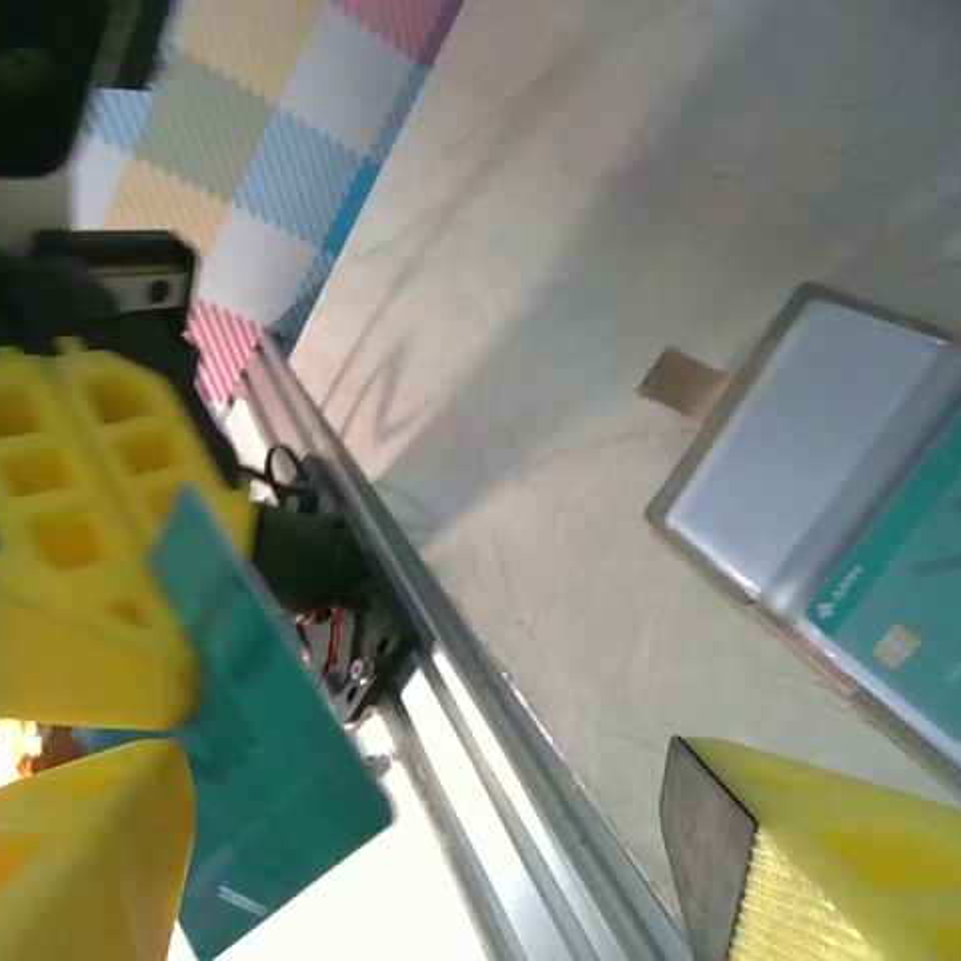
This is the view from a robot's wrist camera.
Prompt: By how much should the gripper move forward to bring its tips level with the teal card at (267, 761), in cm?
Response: 1.5 centimeters

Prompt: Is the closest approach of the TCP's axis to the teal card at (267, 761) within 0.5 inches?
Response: no

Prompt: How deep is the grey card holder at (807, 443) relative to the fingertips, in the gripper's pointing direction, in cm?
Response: 17.3 centimeters

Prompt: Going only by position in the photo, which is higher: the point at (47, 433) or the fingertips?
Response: the point at (47, 433)

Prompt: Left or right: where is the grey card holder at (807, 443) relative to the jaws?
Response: right

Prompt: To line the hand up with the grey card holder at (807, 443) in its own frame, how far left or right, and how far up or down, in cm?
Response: right 12.9 centimeters, down 3.1 centimeters

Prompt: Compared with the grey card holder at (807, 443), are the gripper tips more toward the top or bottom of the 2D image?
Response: bottom

